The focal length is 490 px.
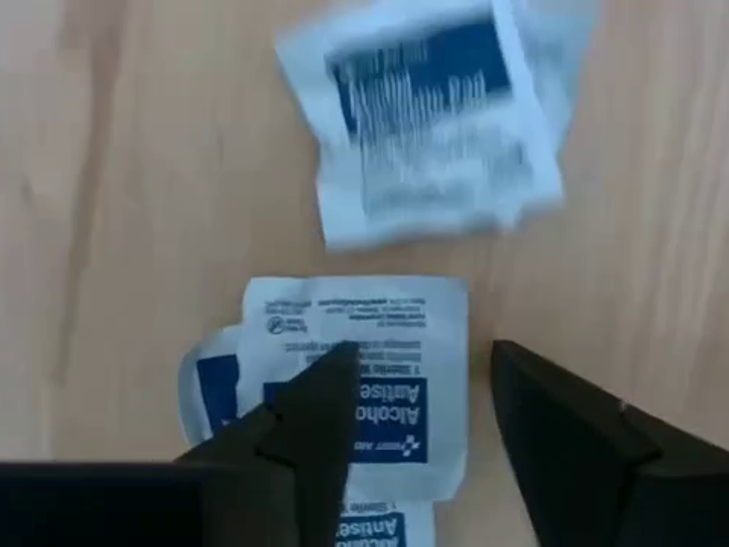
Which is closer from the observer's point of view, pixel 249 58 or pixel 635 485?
pixel 635 485

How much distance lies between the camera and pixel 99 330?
0.103 meters

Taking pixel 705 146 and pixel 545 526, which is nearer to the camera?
pixel 545 526

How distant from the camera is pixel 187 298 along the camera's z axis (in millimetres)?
103

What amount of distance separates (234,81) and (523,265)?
0.070 meters

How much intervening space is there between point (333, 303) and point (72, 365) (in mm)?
57

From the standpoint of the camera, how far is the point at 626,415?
2.68 inches

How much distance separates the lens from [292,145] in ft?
0.331

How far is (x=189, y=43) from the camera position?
0.100 meters

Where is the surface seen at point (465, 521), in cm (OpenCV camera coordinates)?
(2.2, 5.4, 10.6)

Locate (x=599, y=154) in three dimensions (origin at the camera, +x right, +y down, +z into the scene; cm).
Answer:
(4.9, -2.5, 10.2)

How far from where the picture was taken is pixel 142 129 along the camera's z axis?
101 millimetres

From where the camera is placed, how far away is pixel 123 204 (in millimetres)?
102

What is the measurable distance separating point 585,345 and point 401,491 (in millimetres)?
50

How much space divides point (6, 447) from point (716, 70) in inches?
6.67

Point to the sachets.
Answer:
(359, 382)

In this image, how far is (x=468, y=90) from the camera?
97mm
